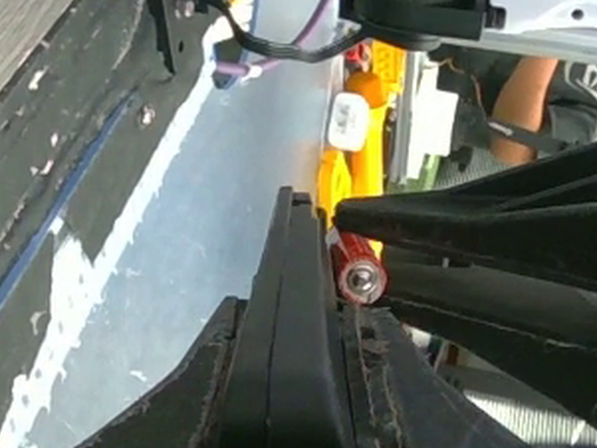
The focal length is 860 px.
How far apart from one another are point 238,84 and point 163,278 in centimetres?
14.2

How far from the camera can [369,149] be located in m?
0.932

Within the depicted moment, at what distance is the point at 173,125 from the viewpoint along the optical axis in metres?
0.444

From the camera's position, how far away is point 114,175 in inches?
15.18

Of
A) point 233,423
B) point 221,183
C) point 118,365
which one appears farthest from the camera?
point 221,183

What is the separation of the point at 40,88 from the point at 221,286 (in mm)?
296

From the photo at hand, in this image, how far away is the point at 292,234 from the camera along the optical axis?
13.9 cm

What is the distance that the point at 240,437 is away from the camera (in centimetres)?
7.8

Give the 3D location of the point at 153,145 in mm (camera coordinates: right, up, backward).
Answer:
(-71, 39, -425)

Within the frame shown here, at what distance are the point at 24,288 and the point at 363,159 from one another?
64.3 cm

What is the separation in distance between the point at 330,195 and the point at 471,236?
0.672 meters

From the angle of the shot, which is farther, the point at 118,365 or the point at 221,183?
the point at 221,183

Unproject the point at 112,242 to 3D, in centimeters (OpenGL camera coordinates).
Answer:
(-8.5, -0.8, -39.7)

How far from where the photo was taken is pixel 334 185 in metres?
0.860

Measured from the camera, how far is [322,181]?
0.856 meters

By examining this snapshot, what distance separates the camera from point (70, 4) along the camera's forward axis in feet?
1.067

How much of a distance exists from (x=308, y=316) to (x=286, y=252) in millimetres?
27

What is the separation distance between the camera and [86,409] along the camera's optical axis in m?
0.402

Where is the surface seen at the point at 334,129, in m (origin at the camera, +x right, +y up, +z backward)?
(0.036, 0.095, -0.856)

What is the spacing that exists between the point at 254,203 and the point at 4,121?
1.154 feet

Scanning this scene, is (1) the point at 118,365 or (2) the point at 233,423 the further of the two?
(1) the point at 118,365

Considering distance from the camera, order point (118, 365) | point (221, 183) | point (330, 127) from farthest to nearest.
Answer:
point (330, 127) → point (221, 183) → point (118, 365)
